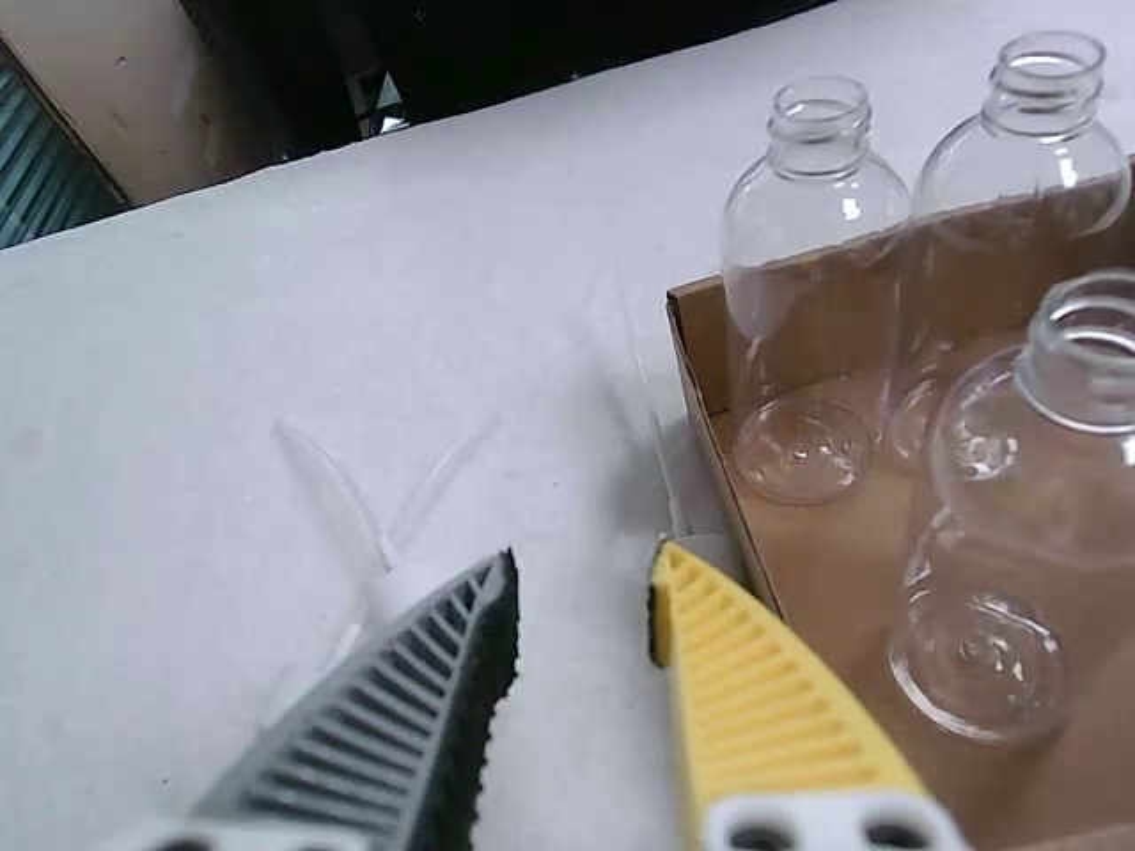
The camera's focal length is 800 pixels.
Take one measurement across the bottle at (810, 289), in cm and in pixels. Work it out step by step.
Real size ≈ 4.1 cm
Edges: (725, 278), (892, 300)
Size in pixels = √((892 - 725)² + (300 - 278)²) = 168 px
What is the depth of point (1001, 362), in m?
0.128
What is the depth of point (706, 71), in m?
0.392
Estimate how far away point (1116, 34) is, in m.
0.341
